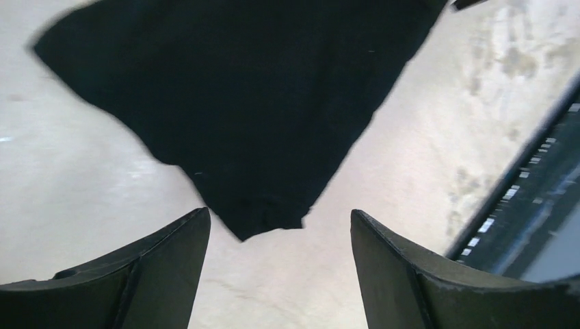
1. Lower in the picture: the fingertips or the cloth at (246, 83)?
the fingertips
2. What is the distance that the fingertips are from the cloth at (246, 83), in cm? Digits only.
9.9
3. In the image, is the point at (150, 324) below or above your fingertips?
below
